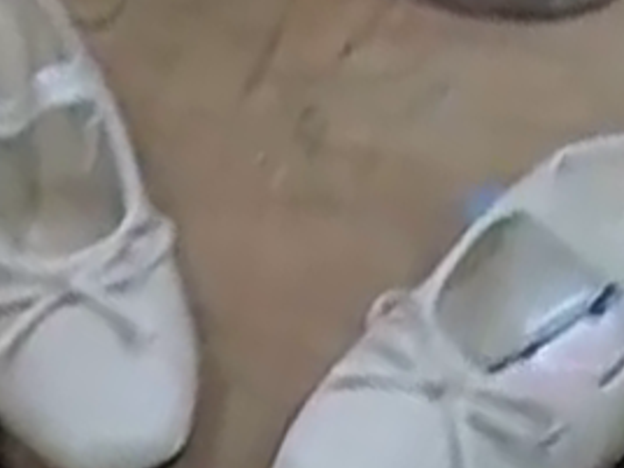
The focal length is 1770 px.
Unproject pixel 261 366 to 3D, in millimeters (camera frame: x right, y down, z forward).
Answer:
(-17, 46, 616)

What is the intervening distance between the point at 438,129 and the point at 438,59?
1.99 inches

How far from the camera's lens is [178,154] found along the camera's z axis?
0.682 meters

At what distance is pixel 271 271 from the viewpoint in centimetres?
63.6

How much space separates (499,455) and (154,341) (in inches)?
4.74

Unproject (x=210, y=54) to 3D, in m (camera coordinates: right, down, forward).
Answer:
(-0.042, -0.074, 0.740)

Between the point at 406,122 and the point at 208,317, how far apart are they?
13.1 cm

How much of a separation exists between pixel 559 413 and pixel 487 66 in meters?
0.216

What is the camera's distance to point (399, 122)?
27.71 inches

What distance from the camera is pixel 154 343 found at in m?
0.584

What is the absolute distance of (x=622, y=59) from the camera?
749 millimetres

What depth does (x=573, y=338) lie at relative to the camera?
0.629m

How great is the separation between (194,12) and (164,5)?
14 mm

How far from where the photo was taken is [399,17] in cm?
76.4

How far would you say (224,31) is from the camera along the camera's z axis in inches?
29.64

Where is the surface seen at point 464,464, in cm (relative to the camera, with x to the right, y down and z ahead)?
(4.8, 7.2, 54.8)

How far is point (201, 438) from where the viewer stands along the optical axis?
0.601 m
